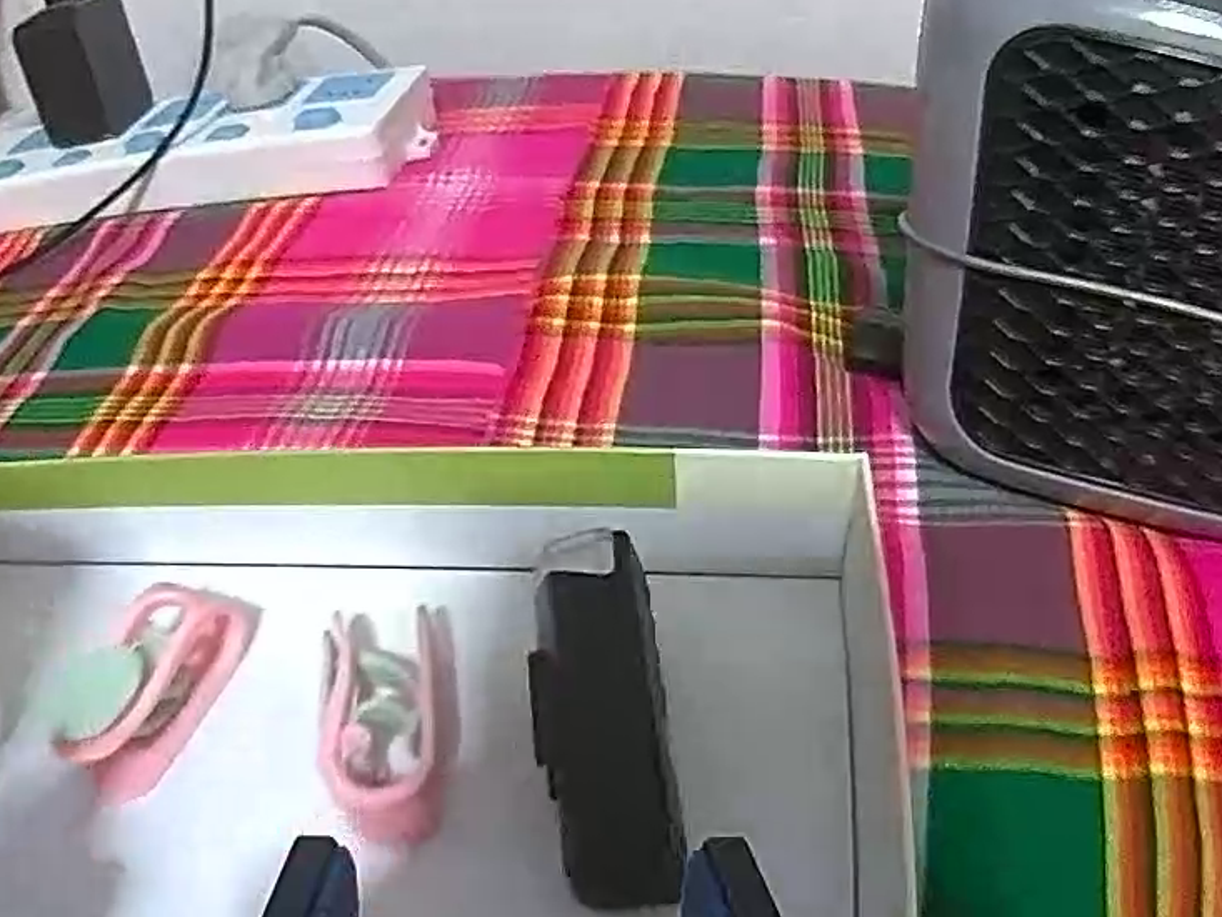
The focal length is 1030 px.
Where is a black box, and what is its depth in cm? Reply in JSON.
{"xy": [602, 734], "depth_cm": 16.4}
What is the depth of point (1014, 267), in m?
0.174
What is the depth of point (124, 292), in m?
0.344
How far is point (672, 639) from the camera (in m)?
0.206
